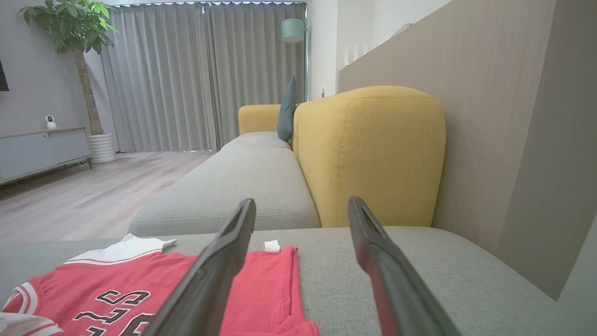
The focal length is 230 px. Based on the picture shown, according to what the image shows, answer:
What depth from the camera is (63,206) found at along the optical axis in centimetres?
159.4

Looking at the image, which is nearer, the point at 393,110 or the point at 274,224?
the point at 393,110

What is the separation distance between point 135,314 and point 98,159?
11.573ft

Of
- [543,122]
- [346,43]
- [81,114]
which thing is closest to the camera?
[543,122]

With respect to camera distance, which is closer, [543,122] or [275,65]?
[543,122]

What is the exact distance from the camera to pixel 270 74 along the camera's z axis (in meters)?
3.507

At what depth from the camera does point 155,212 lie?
0.665 m

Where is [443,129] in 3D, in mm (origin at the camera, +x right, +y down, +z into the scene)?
(362, -144, 569)

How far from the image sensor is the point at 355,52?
1.683 metres

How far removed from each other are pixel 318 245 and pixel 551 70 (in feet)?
1.655

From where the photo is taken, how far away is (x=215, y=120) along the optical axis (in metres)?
3.617

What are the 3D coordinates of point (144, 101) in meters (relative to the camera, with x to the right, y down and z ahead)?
(-2.339, -1.298, 3.434)

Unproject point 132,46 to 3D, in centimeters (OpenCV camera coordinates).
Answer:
(-239.4, -200.6, 319.9)

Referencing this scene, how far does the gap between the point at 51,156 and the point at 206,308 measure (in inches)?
123.40

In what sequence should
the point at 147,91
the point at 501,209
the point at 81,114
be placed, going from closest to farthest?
1. the point at 501,209
2. the point at 81,114
3. the point at 147,91

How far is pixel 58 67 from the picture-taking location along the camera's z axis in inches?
98.58

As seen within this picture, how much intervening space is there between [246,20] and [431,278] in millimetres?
3976

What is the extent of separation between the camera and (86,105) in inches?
109.93

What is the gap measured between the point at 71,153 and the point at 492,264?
3412 mm

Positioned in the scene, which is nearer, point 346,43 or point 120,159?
point 346,43

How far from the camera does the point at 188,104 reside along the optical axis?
11.492 feet

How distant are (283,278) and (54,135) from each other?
3.058 metres

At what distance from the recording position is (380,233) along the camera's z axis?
0.087m
